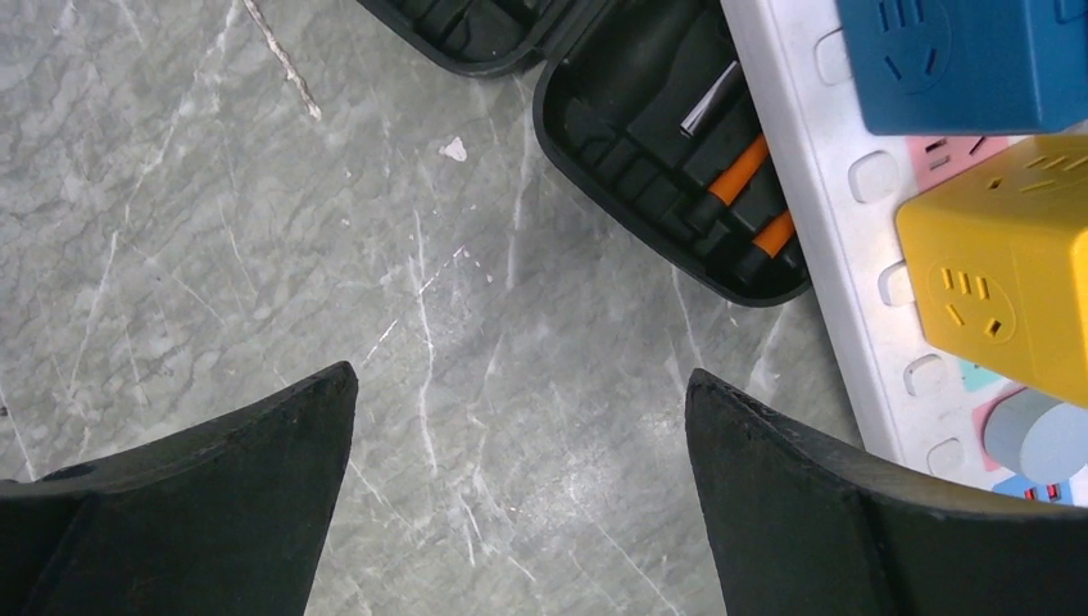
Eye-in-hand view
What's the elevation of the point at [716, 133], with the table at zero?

Its height is 25 millimetres.

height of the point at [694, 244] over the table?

Its height is 19 millimetres.

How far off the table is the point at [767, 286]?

Its height is 29 millimetres.

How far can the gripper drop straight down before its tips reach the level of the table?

The tips are 122 millimetres up.

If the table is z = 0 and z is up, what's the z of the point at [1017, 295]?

It's 107 millimetres up.

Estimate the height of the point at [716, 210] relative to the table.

Its height is 24 millimetres.

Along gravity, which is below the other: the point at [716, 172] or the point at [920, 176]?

It's the point at [716, 172].

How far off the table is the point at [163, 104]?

It's 0 millimetres up.

